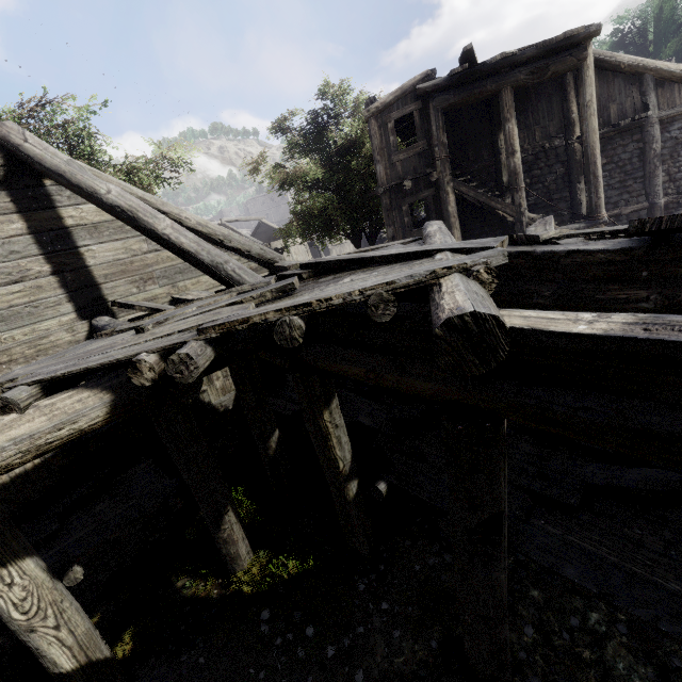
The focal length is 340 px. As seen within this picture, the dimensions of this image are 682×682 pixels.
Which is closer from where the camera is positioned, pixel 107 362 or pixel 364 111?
pixel 107 362

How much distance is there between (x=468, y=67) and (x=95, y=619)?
1718 cm

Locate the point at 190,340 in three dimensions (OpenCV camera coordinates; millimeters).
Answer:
(-1175, -4, 2656)

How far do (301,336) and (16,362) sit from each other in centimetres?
613

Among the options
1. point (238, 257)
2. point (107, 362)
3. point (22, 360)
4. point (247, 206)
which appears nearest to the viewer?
point (107, 362)

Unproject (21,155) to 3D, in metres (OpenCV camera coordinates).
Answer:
(-4.91, -2.86, 5.25)

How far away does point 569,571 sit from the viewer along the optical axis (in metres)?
3.59

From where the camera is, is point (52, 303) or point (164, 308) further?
point (52, 303)

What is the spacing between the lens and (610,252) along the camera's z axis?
12.3 ft

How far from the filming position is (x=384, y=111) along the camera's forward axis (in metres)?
12.1

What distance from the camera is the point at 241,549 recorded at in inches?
255

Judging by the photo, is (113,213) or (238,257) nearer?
(113,213)

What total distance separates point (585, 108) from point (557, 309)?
1051 centimetres

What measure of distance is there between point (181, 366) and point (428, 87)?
12.9 metres

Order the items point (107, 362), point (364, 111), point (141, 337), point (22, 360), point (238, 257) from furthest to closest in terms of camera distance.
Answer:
point (364, 111)
point (238, 257)
point (22, 360)
point (141, 337)
point (107, 362)

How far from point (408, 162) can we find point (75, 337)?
1159 cm

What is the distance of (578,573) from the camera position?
11.7 feet

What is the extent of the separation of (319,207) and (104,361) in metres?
16.7

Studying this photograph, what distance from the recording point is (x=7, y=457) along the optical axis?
8.18ft

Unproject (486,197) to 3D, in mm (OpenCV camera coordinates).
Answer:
(5165, -5090, 12109)

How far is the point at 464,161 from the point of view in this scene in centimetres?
1371

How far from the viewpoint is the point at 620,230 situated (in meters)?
4.64

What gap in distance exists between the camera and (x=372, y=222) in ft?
72.0
